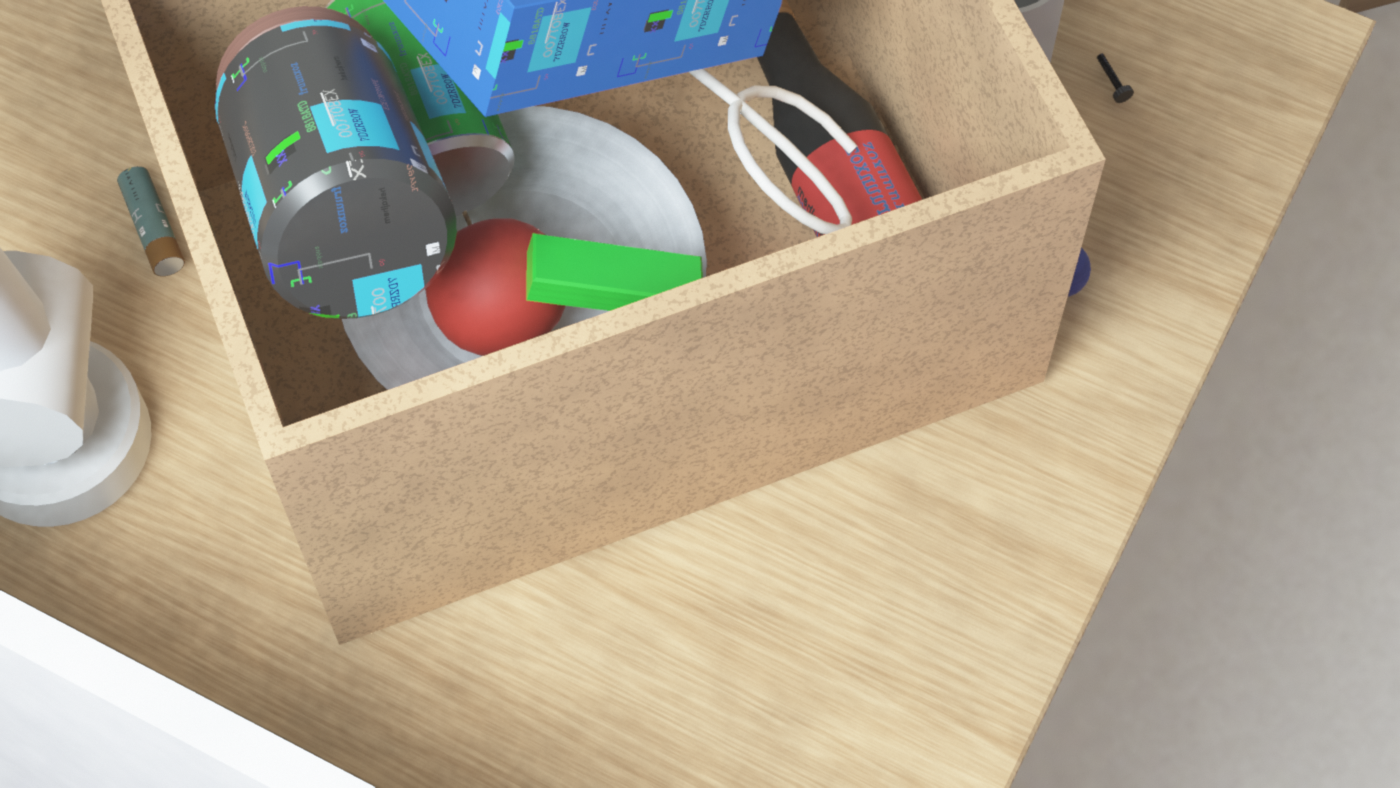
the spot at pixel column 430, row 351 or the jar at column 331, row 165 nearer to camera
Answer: The jar at column 331, row 165, by the look of it.
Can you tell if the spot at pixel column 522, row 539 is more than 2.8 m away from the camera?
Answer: no
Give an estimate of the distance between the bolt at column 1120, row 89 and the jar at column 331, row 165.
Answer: It comes to 0.523 m.
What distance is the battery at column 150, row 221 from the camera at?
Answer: Maybe 1.274 m.
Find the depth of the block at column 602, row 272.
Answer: 1.110 m, roughly.
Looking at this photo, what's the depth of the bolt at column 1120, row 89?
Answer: The bolt at column 1120, row 89 sits about 1.319 m away.
